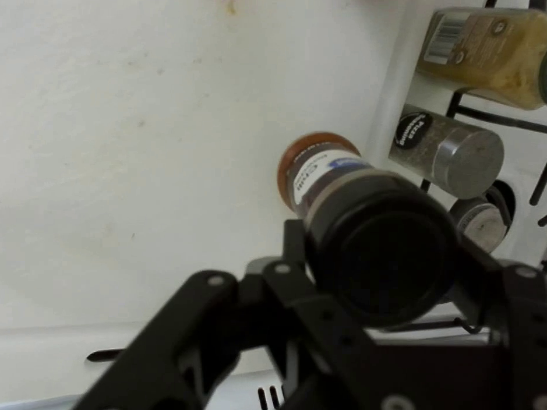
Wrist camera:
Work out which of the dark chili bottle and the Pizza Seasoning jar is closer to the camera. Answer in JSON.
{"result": "dark chili bottle"}
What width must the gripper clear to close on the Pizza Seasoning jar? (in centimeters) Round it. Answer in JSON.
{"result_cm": 4}
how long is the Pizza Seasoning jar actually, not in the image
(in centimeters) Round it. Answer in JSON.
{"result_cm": 7}
